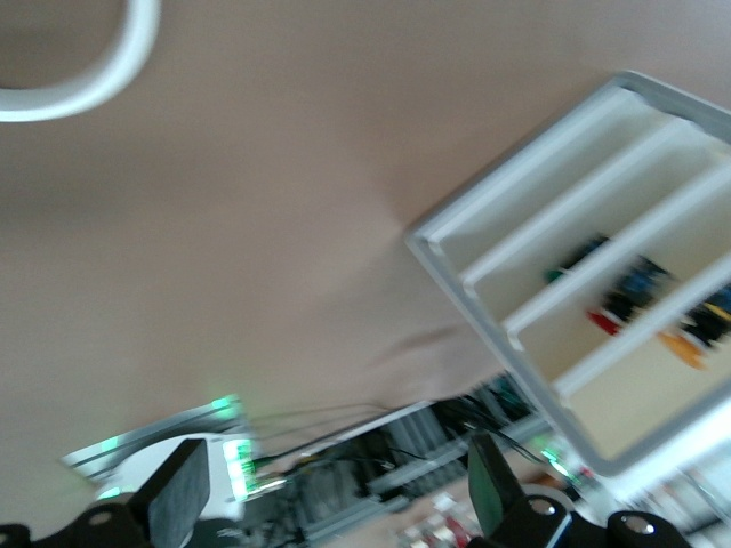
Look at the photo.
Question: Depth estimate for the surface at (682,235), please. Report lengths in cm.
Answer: 40.7cm

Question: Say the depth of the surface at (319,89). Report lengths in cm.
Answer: 33.7cm

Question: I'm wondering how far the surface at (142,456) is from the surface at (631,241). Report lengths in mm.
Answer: 574mm

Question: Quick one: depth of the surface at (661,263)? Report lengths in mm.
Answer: 416mm

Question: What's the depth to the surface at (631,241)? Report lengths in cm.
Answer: 36.5cm

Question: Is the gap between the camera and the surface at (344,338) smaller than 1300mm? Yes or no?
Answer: yes

